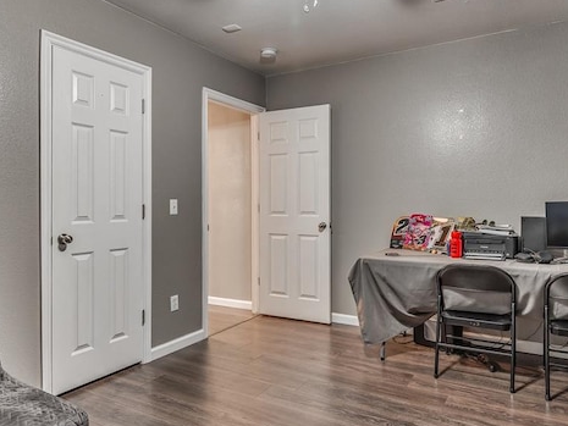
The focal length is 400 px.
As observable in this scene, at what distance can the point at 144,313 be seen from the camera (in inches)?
122

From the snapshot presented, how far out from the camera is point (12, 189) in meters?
2.37

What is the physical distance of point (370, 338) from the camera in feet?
9.88

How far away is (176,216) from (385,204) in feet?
6.16

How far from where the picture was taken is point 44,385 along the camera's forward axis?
2488 millimetres

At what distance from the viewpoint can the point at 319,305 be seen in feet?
12.9

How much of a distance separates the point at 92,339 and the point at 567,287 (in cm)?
308

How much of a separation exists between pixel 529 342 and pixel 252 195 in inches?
115

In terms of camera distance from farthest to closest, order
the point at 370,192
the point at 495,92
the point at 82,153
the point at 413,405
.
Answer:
the point at 370,192, the point at 495,92, the point at 82,153, the point at 413,405

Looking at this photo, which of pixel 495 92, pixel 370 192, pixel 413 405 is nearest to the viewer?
pixel 413 405

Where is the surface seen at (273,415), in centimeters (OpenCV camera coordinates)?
(-6, 113, 224)

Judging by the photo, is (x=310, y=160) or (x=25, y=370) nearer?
(x=25, y=370)

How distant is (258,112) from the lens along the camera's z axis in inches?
170

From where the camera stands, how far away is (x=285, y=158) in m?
4.14

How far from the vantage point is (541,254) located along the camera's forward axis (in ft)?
8.86

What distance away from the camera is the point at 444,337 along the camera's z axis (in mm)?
3105

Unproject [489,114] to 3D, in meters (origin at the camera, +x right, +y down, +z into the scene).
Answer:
(1.71, -0.82, 3.26)

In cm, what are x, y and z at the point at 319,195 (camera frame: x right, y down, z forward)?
(35, -17, 393)

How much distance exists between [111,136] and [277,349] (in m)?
2.04

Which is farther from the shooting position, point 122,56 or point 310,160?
point 310,160

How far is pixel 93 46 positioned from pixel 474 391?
3307 millimetres

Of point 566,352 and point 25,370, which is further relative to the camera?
point 566,352

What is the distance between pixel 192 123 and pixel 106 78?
806 millimetres
